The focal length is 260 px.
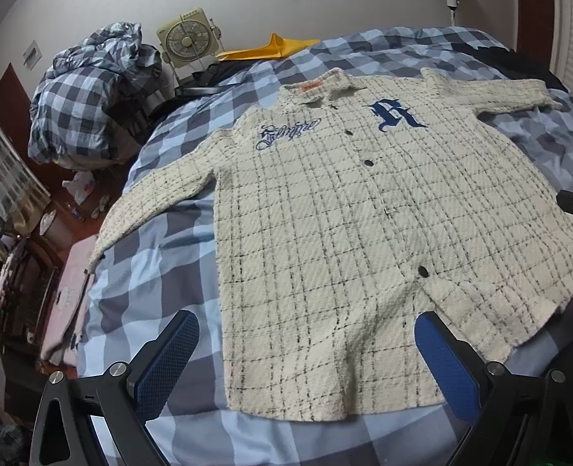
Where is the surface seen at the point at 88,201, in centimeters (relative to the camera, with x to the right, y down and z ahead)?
(-180.7, -28.4, 183.4)

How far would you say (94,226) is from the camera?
1541mm

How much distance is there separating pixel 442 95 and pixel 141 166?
810mm

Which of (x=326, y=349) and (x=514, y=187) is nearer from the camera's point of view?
(x=326, y=349)

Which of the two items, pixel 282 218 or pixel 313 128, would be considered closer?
pixel 282 218

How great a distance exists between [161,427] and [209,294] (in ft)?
0.672

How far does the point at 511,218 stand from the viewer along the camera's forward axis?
0.840 feet

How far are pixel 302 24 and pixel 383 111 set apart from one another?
184.8 centimetres

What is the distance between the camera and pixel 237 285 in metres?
0.325

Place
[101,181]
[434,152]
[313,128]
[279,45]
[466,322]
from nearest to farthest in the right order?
[466,322], [434,152], [313,128], [279,45], [101,181]

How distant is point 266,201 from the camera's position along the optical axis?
39.1cm

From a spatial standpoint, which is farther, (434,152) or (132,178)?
(132,178)

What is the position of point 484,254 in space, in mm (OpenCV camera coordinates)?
(240, 26, 247)

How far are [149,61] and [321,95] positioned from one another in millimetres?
1127

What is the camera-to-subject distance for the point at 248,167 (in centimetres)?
46.0

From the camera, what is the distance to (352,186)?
1.187 feet

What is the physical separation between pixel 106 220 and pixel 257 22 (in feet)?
6.341

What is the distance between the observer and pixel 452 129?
37.5cm

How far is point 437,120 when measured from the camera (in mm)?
400

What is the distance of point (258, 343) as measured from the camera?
279 millimetres

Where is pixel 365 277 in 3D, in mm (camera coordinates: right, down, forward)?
(90, 51, 283)

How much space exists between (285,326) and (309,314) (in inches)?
1.19

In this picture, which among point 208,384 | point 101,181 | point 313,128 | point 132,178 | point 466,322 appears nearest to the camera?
point 466,322
